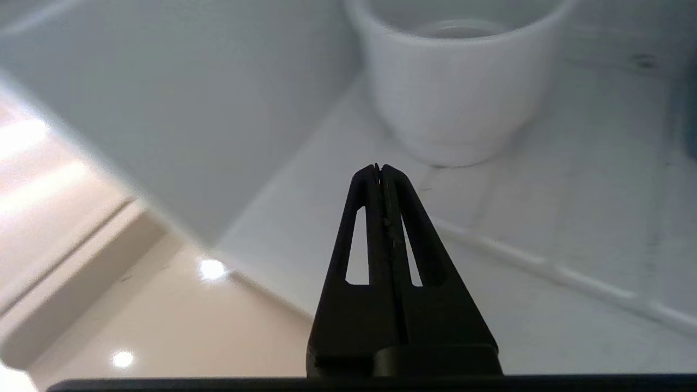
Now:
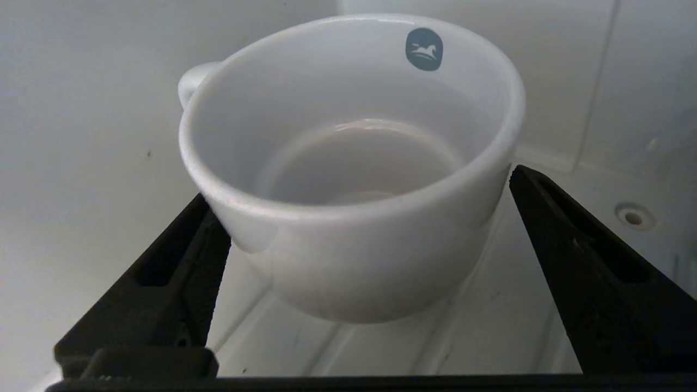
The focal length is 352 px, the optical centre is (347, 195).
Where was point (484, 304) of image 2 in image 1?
[545, 128]
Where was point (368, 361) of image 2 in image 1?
[471, 170]
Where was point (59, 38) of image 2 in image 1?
out of view
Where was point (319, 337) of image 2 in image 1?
[433, 162]
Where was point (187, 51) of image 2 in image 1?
out of view
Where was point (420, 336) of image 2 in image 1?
[504, 151]
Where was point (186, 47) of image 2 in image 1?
out of view
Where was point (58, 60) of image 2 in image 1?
out of view
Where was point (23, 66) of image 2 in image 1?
out of view
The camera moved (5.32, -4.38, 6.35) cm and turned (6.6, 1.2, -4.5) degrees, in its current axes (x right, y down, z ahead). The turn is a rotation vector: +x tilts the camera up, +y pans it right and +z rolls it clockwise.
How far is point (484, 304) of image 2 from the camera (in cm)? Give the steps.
Same point in image 1: (545, 128)
Lens distortion: small
Corrected for the turn = (545, 128) rotated by (-6.6, -1.2, 4.5) degrees = (536, 185)
Shift in y = 185 - 304 = -119 px
Pixels from centre = 185 - 195 = -10 px
Depth = (focal length · move down - pixels from centre · move ahead) / shift = (352 · (-4.38) - (-10) · 6.35) / (-119) = (-1541.76 - (-63.5)) / (-119) = -1478.26 / (-119) = 12.4 cm
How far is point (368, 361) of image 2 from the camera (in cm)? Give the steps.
Same point in image 1: (471, 170)
Lens distortion: small
Corrected for the turn = (471, 170) rotated by (-6.6, -1.2, 4.5) degrees = (463, 220)
Shift in y = 220 - 361 = -141 px
Pixels from centre = 220 - 195 = 25 px
Depth = (focal length · move down - pixels from centre · move ahead) / shift = (352 · (-4.38) - 25 · 6.35) / (-141) = (-1541.76 - 158.75) / (-141) = -1700.51 / (-141) = 12.1 cm
